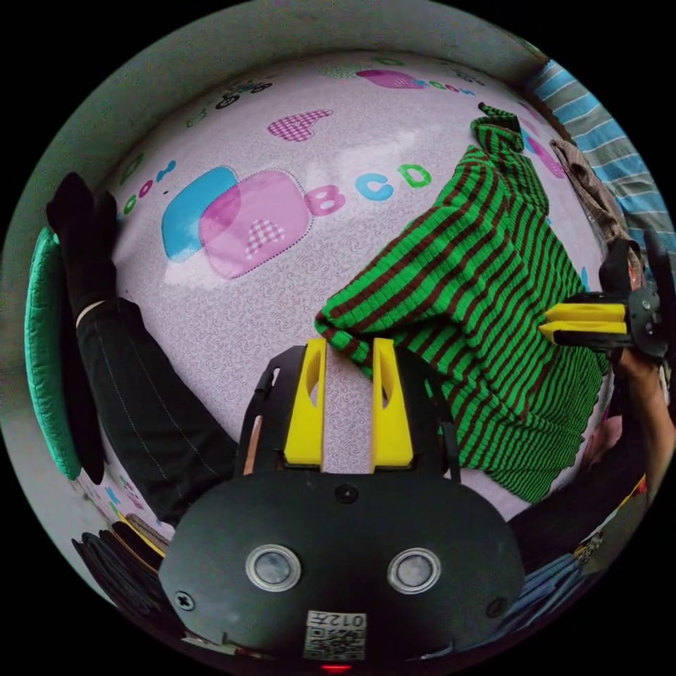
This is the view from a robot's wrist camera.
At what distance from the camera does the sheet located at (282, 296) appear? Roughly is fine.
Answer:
About 7 in from the camera.
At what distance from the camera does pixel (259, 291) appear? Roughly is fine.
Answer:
About 7 in from the camera.
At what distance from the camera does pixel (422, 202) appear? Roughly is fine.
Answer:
About 7 in from the camera.
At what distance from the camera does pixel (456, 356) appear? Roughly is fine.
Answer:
About 7 in from the camera.
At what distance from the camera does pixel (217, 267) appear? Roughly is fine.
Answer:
About 7 in from the camera.
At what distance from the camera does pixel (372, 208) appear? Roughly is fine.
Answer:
About 7 in from the camera.
